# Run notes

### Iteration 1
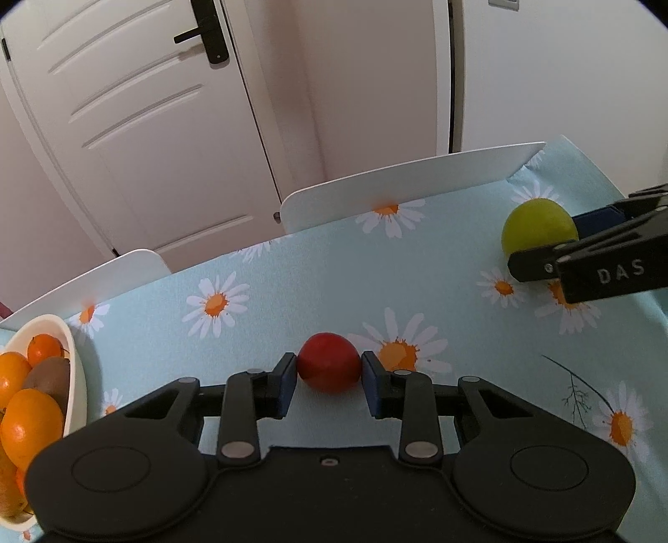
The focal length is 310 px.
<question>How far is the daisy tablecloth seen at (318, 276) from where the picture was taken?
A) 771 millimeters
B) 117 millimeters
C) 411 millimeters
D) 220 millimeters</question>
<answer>D) 220 millimeters</answer>
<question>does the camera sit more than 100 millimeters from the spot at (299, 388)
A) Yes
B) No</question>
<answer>A) Yes</answer>

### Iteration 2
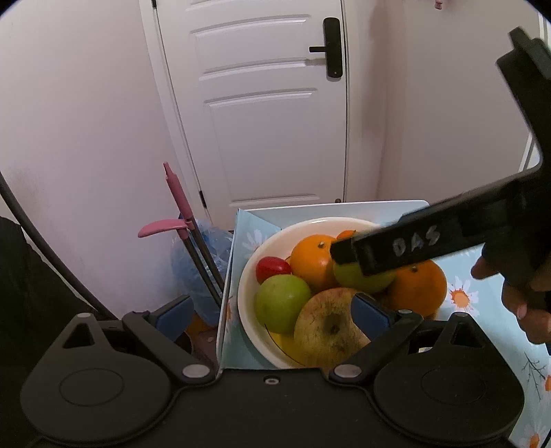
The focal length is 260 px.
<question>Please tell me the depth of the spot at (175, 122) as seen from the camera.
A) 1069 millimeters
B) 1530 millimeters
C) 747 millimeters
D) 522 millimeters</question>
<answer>A) 1069 millimeters</answer>
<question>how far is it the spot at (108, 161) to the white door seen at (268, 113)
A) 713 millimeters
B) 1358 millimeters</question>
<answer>A) 713 millimeters</answer>
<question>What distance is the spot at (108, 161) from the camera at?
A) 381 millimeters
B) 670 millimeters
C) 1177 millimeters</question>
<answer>B) 670 millimeters</answer>
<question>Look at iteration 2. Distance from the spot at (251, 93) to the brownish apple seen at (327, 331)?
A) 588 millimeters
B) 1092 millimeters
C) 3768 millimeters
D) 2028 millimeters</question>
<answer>B) 1092 millimeters</answer>
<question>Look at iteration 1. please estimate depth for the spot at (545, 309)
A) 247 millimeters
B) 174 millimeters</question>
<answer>B) 174 millimeters</answer>
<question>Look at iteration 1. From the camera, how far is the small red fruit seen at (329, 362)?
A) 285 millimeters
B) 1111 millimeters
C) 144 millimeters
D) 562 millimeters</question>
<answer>C) 144 millimeters</answer>
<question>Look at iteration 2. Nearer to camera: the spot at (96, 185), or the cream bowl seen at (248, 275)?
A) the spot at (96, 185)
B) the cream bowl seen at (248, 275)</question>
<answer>B) the cream bowl seen at (248, 275)</answer>
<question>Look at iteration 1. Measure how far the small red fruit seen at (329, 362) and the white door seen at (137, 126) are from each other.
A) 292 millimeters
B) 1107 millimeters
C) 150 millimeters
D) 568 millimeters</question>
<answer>B) 1107 millimeters</answer>
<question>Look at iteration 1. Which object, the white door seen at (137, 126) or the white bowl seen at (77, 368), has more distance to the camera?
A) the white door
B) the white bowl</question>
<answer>A) the white door</answer>
